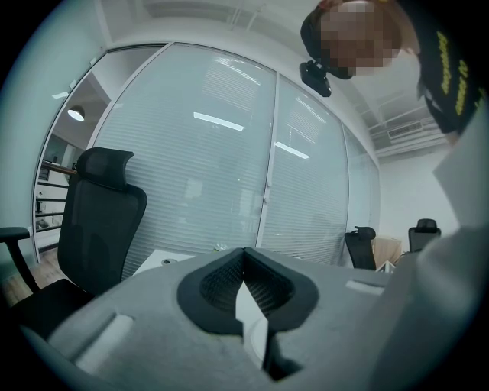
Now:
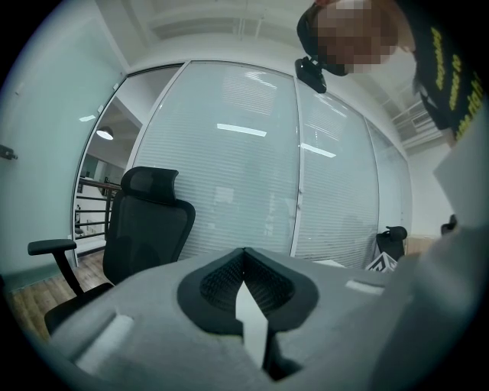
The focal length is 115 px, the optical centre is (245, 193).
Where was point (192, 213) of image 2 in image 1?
[144, 201]
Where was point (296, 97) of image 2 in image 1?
[275, 93]
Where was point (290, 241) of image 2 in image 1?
[255, 237]
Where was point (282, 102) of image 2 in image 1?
[262, 98]
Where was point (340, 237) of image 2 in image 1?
[309, 237]
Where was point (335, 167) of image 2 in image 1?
[308, 168]
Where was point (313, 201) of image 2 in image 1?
[282, 200]
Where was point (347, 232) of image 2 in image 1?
[316, 233]
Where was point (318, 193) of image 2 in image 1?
[289, 192]
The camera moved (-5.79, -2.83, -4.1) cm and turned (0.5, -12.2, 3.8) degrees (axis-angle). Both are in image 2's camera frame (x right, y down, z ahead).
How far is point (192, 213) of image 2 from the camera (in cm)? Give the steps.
Match in image 1: (144, 201)
Lens distortion: too large to triangulate
Estimated depth ≈ 48.4 cm
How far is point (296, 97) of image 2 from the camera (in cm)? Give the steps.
Match in image 1: (275, 93)
Lens distortion: too large to triangulate
Estimated depth ≈ 78.8 cm
